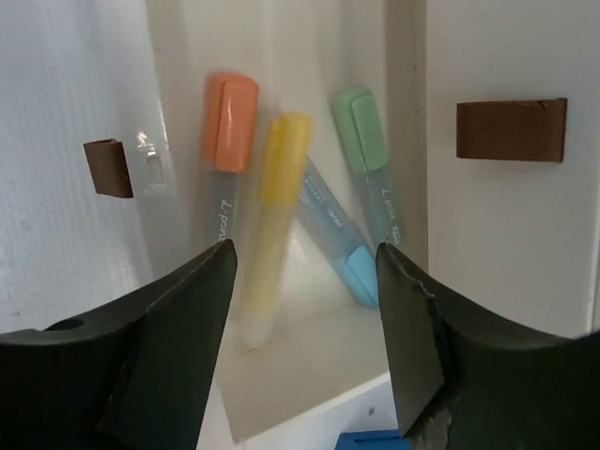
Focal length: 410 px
(1) Estimate how far from the lens the yellow marker at pixel (287, 141) is.
Solution: Approx. 0.198 m.
(2) Verify: TCP axis passes within 0.032 m of the yellow marker at pixel (287, 141). (Y/N)
Solution: Y.
